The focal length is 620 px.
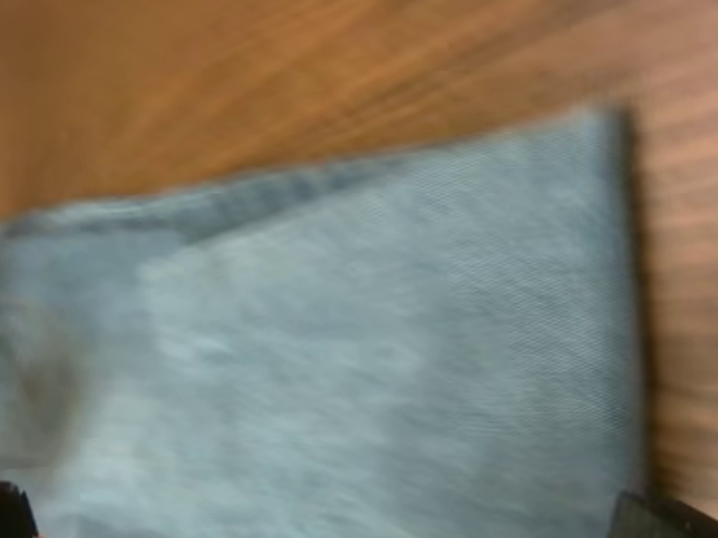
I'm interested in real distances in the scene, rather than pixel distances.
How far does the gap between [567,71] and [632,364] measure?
7.7 centimetres

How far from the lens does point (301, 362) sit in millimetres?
232

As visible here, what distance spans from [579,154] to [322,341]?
0.353 feet

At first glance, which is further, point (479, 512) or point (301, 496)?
point (301, 496)

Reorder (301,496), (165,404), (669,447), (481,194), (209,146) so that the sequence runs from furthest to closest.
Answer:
(165,404), (209,146), (301,496), (481,194), (669,447)

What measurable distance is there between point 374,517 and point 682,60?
0.543 feet

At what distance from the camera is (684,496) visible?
15.7 centimetres

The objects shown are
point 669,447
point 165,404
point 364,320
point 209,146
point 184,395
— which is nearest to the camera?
point 669,447

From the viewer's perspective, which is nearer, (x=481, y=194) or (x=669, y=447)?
(x=669, y=447)

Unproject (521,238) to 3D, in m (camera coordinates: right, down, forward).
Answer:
(0.045, -0.008, 0.176)

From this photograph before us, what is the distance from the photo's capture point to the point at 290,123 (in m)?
0.233

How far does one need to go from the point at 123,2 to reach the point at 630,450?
0.288 metres

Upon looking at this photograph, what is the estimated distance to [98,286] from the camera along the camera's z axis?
0.344 metres

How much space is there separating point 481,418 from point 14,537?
134mm

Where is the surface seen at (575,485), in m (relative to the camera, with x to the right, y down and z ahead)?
(0.059, 0.059, 0.171)

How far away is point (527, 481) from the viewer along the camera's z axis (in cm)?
18.0

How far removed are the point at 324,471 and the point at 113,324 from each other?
0.170 meters

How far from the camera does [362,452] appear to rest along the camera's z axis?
217 mm

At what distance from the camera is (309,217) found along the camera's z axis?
224mm

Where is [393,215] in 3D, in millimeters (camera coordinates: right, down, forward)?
(11, -17, 201)

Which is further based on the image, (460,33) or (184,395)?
(184,395)

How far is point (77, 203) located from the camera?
0.351 metres

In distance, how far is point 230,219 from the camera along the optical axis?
0.261m
